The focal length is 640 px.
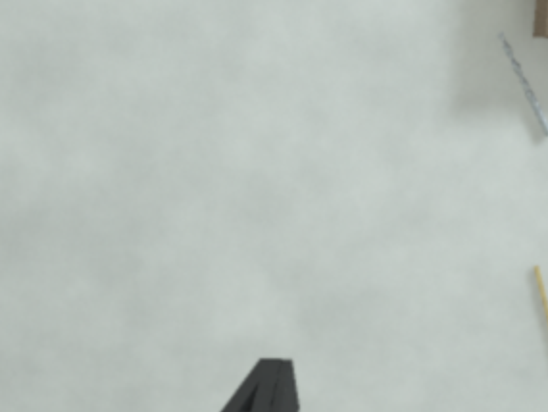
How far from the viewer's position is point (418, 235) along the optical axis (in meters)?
0.367

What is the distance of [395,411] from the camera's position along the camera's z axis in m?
0.395

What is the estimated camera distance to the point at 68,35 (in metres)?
0.373

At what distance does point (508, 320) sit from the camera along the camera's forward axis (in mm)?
369

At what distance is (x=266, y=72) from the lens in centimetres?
36.0
